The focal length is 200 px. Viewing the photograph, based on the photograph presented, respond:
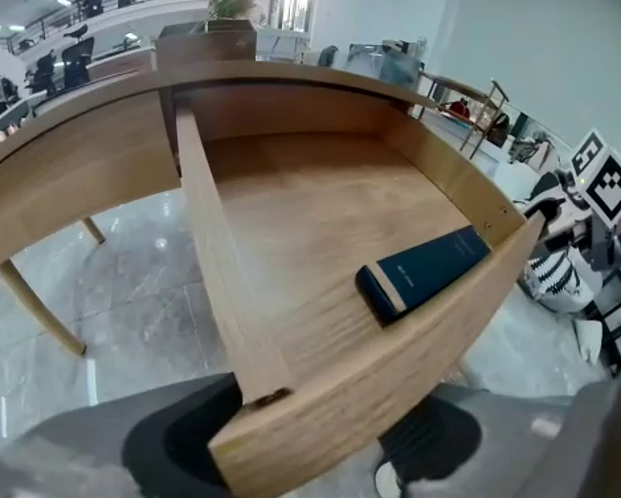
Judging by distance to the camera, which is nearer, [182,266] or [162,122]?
[162,122]

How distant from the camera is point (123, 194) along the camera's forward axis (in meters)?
0.18

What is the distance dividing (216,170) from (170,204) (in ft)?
2.10

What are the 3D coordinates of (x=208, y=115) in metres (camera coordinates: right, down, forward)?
(-0.119, -0.163, 0.204)

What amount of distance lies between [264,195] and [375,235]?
0.11 meters

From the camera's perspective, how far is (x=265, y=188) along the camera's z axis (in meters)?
0.18

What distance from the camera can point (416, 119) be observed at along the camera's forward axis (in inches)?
10.97

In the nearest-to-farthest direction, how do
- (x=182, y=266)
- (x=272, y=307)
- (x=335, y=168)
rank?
(x=272, y=307)
(x=335, y=168)
(x=182, y=266)

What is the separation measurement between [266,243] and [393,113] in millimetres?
329

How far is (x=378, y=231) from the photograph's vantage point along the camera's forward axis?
0.658 feet

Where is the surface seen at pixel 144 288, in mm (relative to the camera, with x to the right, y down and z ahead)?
(-439, 93, 428)

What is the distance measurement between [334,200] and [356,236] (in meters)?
0.05

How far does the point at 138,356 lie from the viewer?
31.3 centimetres

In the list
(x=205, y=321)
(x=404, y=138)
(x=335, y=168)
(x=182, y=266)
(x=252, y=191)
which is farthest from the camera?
(x=182, y=266)

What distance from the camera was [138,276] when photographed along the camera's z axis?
0.45 metres

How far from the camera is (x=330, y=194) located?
21.2 centimetres

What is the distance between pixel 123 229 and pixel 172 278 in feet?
1.13

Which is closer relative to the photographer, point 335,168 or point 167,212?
point 335,168

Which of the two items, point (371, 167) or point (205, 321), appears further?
point (205, 321)

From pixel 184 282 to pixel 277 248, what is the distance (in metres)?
0.44

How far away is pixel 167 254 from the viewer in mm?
510

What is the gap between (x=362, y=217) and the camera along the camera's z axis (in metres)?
0.20

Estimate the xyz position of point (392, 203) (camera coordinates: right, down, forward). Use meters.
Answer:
(0.099, -0.057, 0.234)
